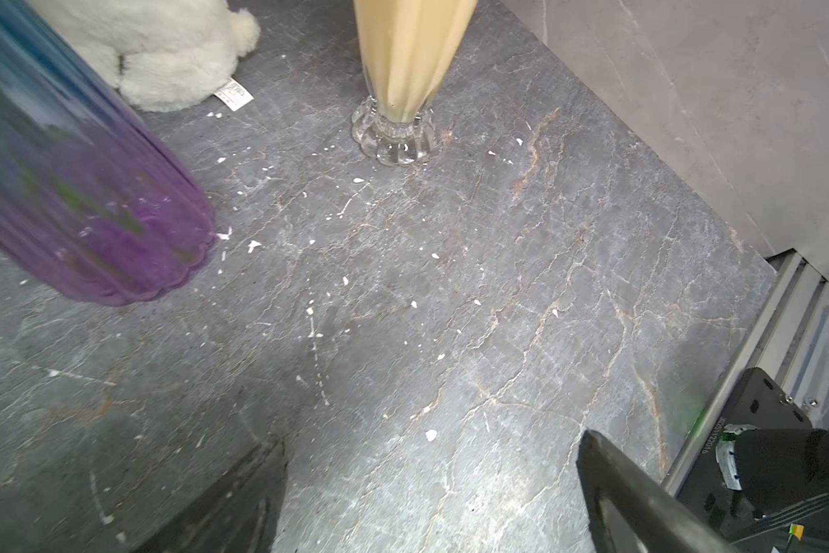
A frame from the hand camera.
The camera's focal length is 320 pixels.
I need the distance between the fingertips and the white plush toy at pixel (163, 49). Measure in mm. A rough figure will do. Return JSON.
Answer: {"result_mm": 367}
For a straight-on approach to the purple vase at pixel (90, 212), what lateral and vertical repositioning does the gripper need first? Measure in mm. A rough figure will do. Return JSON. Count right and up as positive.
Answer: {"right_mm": -187, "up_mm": 37}
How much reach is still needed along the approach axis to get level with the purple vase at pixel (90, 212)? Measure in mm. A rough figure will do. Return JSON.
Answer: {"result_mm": 108}
